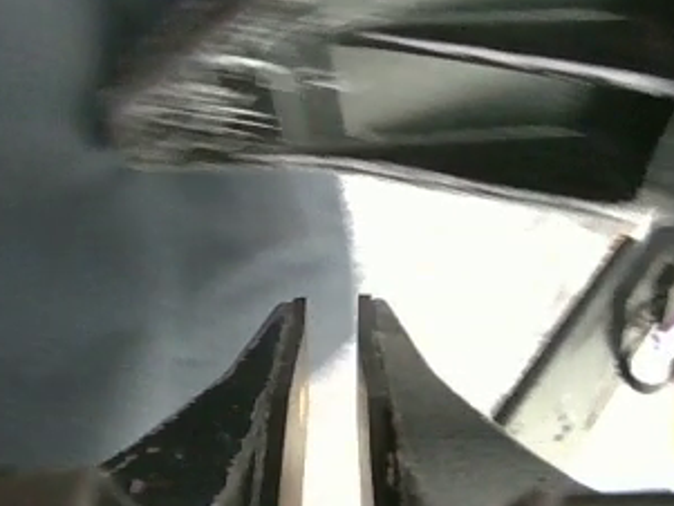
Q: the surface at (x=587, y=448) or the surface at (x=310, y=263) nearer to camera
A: surface at (x=310, y=263)
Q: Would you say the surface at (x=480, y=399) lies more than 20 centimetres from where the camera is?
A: Yes
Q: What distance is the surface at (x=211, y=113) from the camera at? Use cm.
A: 12.5
